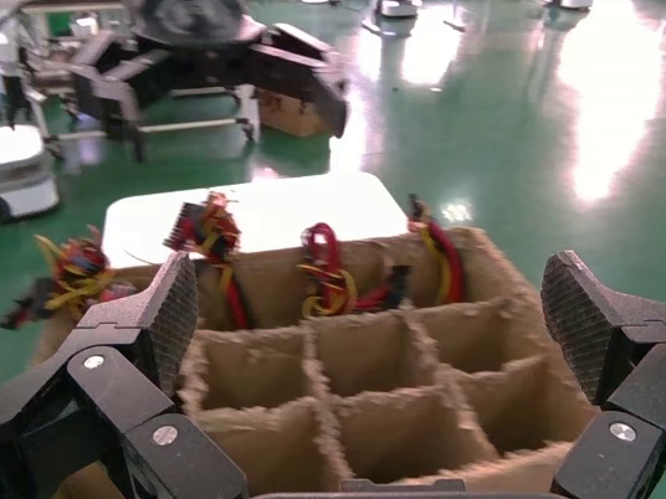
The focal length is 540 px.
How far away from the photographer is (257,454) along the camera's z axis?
0.378 m

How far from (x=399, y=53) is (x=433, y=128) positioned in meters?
1.579

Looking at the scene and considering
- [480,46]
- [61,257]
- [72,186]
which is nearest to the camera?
[61,257]

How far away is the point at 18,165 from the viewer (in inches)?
88.54

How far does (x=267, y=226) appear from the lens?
1089 mm

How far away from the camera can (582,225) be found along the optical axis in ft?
8.196

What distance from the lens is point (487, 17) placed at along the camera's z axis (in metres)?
5.719

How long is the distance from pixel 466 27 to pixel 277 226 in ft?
16.542

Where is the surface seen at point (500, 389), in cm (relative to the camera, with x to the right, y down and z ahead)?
(12.9, 10.8, 42.1)

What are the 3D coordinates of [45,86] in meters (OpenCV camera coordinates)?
(-1.452, -0.825, 2.700)

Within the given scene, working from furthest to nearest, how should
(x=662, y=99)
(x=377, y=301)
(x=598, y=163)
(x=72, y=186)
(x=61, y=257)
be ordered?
(x=662, y=99)
(x=598, y=163)
(x=72, y=186)
(x=377, y=301)
(x=61, y=257)

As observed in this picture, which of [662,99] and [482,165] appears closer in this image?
[482,165]

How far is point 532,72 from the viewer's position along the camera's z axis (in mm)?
4259

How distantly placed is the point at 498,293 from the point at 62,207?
246.7 cm

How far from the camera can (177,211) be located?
3.776ft

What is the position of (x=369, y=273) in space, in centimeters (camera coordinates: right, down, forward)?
(3.6, 2.4, 53.7)

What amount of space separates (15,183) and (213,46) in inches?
93.50

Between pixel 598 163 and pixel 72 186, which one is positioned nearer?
pixel 72 186

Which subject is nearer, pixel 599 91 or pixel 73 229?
pixel 73 229

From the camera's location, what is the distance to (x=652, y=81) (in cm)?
412.6

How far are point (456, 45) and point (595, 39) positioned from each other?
1375 mm

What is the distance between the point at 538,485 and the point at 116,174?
280.9cm

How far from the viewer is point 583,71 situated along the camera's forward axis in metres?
4.303
